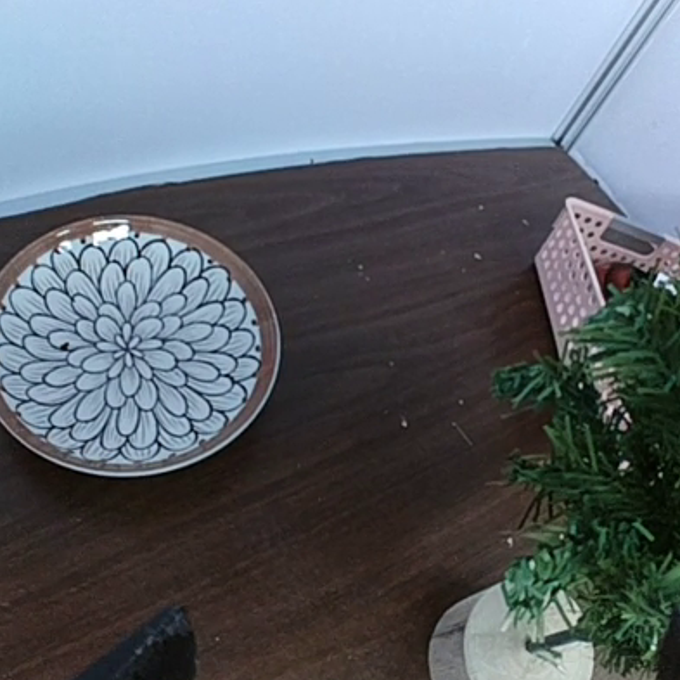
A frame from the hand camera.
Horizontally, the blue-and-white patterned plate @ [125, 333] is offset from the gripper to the left.
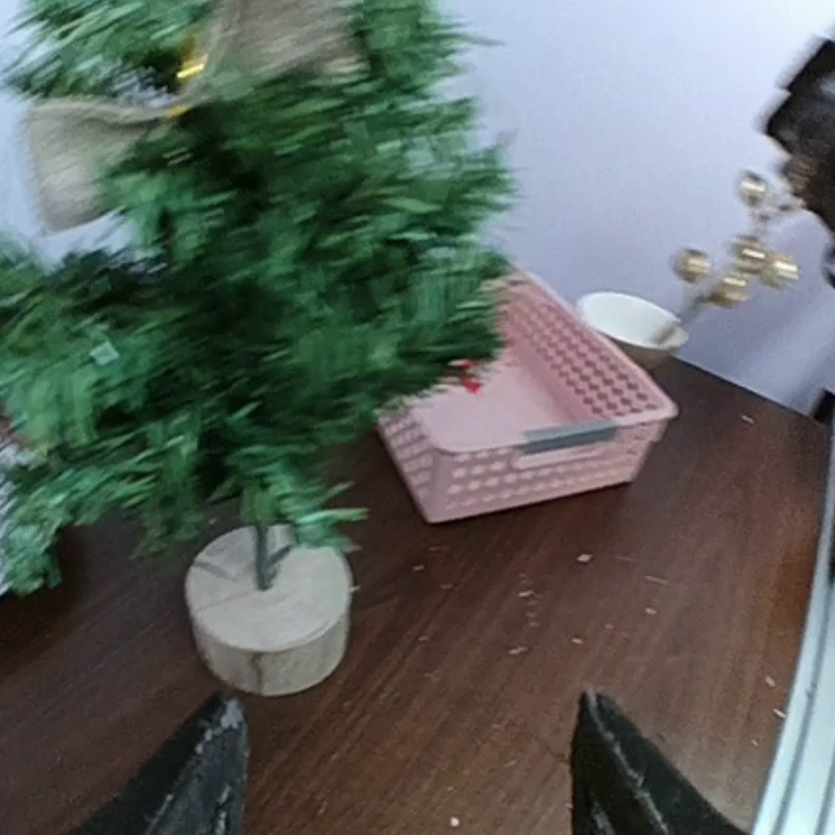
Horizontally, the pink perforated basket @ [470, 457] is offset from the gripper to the right.
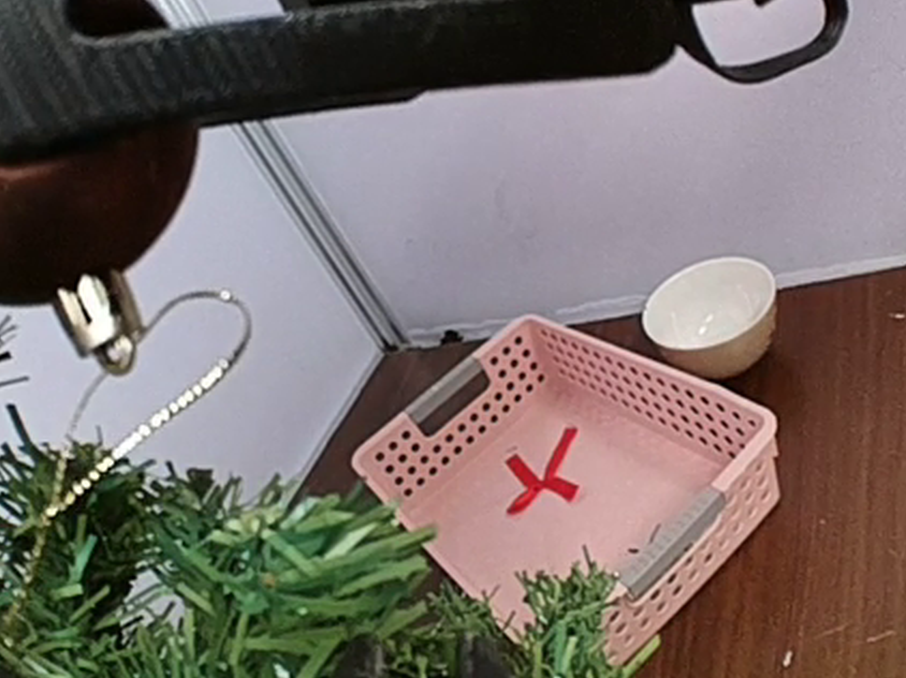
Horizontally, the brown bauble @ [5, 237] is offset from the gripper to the left.
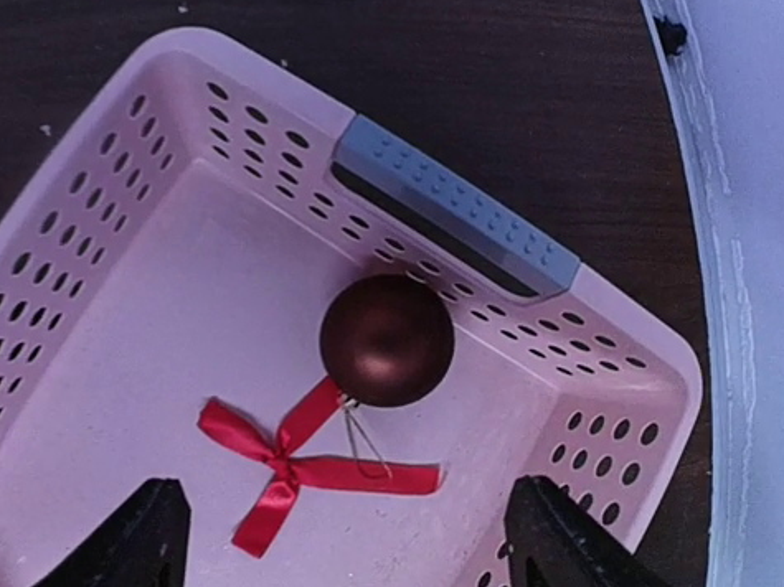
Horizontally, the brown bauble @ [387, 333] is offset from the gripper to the right.
